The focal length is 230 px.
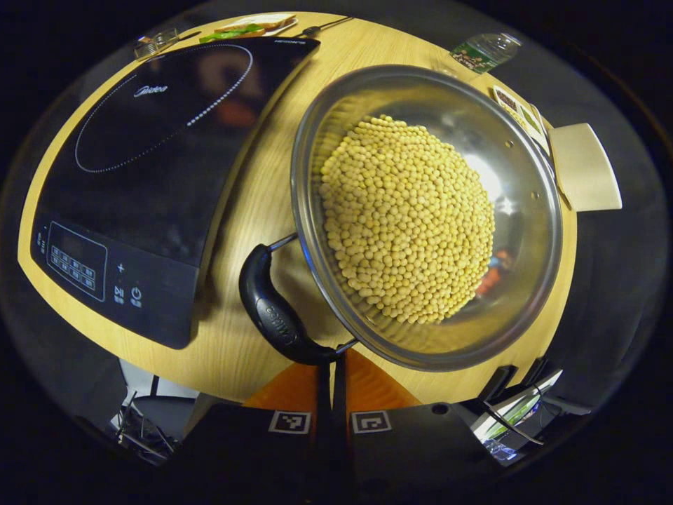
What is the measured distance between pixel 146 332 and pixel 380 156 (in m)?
0.20

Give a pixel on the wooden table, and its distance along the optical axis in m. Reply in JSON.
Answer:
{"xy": [252, 211], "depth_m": 0.139}

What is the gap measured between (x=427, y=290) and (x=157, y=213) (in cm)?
19.4

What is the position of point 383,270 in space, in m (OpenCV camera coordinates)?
(0.033, 0.014, 0.152)

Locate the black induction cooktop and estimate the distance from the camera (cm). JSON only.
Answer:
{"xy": [161, 154], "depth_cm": 8.9}

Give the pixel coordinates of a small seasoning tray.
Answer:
(515,112)

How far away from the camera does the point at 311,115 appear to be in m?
0.09

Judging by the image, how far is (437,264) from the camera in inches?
6.45

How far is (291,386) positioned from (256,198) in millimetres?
129

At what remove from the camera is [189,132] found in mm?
94

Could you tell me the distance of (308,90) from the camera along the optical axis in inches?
5.75

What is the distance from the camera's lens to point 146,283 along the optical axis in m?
0.09

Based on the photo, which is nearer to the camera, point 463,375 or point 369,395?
point 369,395

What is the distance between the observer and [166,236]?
90 millimetres

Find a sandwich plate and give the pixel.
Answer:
[245, 26]

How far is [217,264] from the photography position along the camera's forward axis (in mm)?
135

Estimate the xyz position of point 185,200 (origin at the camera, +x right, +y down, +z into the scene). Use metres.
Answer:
(-0.077, -0.031, 0.094)

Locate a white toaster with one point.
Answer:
(582, 168)

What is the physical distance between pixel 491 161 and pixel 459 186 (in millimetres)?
58

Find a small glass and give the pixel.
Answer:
(151, 45)

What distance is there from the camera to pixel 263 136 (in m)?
0.14

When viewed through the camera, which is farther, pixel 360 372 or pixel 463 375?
pixel 463 375

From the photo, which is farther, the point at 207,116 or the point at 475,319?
the point at 475,319
